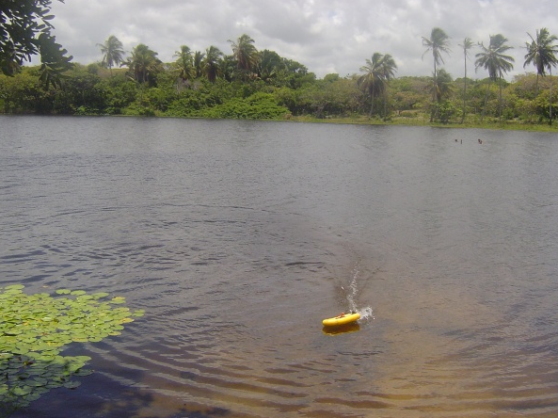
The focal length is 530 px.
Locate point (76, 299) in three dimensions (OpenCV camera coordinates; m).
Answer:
(-4.60, 2.06, 12.05)

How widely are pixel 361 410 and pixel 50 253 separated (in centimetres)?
1096

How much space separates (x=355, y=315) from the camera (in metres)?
11.5

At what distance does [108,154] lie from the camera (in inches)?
1550

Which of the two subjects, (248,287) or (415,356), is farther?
(248,287)

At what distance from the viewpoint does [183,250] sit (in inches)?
654

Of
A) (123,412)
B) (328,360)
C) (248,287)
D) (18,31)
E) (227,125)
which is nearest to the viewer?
(18,31)

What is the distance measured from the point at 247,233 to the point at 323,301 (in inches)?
255

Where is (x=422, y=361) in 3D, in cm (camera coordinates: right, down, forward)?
(276, 291, 1011)

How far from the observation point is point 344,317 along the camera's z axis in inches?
449

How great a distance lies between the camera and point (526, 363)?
33.3 feet

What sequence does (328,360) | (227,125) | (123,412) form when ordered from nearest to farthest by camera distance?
(123,412)
(328,360)
(227,125)

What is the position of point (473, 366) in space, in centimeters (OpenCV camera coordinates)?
(368, 298, 998)

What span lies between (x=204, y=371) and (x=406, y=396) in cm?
350

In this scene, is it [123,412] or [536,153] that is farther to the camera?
[536,153]

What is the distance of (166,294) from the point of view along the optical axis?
13025 millimetres

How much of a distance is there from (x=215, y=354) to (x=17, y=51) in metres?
6.41

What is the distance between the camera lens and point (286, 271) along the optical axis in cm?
1519

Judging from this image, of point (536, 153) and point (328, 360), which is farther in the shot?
point (536, 153)

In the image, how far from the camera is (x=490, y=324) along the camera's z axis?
12073mm

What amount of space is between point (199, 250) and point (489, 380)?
9.77 m

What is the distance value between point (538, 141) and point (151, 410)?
66.8 m

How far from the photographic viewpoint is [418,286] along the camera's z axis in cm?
1434
